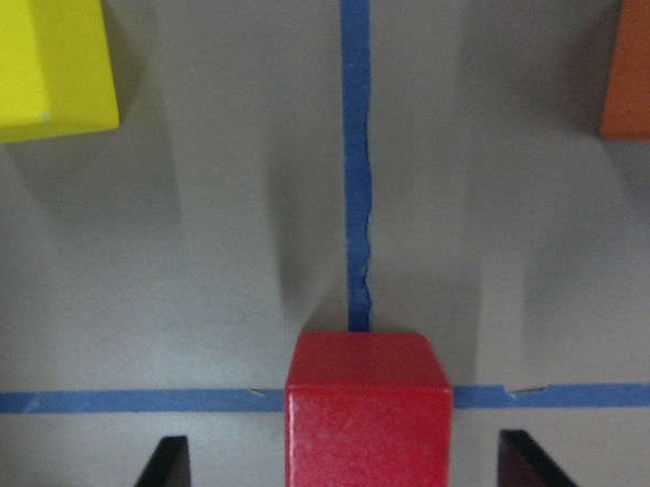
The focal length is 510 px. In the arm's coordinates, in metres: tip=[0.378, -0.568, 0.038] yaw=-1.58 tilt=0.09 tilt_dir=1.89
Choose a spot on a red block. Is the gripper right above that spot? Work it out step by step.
Red block: pixel (369, 396)
Spot straight below the gripper: (340, 443)
Offset right in the picture ≈ 0.009 m
Offset up in the picture ≈ 0.018 m
Picture right, in the arm's axes = (cos(yaw), sin(yaw)) = (cos(-1.58), sin(-1.58)) = (-0.009, -1.000)
Picture up, in the arm's axes = (-sin(yaw), cos(yaw)) = (1.000, -0.009)
Move = offset right × picture right + offset up × picture up = 0.009 × (-0.009, -1.000) + 0.018 × (1.000, -0.009) = (0.018, -0.009) m
New position = tip + move = (0.378, -0.568) + (0.018, -0.009) = (0.396, -0.577) m
Length of the move = √(0.018² + (-0.009)²) = 0.02012 m
Lined up (within 0.02 m)? 0.02012 ≥ 0.02, so no
